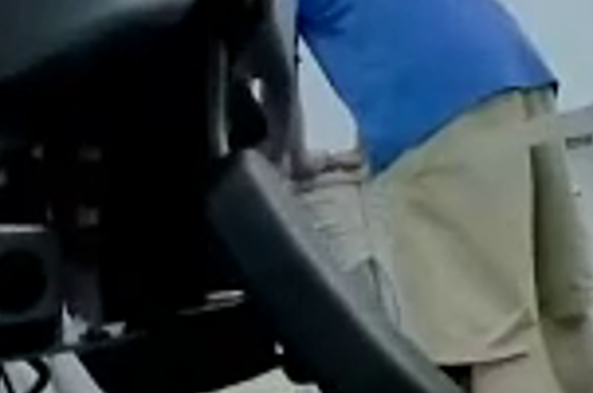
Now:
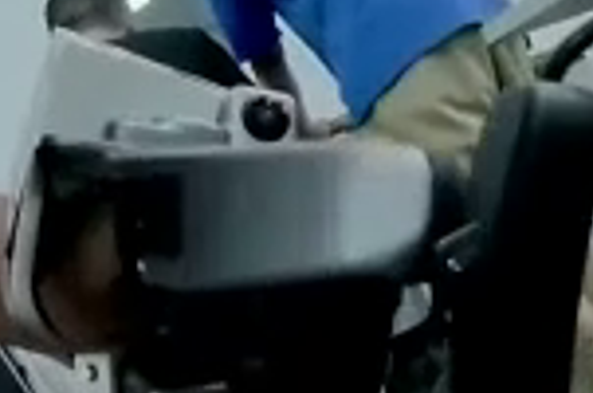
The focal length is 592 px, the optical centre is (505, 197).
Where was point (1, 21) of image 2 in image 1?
out of view
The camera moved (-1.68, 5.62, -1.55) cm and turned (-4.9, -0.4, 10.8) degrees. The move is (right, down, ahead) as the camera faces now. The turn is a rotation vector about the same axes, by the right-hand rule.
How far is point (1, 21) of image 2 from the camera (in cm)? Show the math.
In image 1: out of view, so can't triangulate
Depth ≈ 140.7 cm
